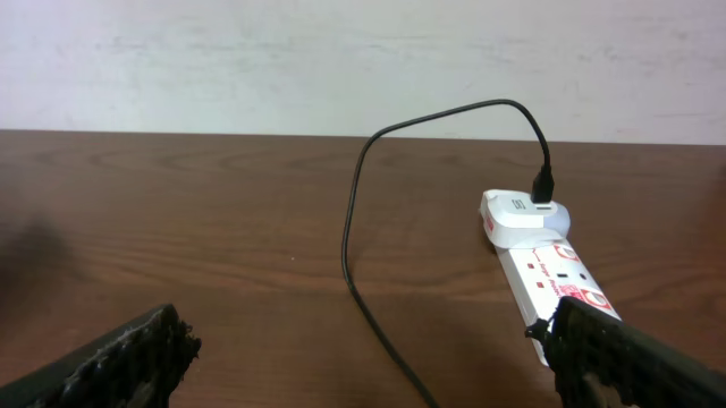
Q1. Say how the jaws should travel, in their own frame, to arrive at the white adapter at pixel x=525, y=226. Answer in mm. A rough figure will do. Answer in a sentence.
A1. Measured from the fingertips in the gripper's own frame, the white adapter at pixel x=525, y=226 lies 142 millimetres to the right, 79 millimetres down and 209 millimetres forward.

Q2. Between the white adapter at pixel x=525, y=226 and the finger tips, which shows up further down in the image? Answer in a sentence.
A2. In the image, the finger tips appear further down.

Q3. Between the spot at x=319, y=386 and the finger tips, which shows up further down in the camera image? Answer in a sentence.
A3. The spot at x=319, y=386 is further down in the camera image.

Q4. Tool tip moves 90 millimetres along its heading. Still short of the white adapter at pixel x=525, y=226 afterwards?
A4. Yes.

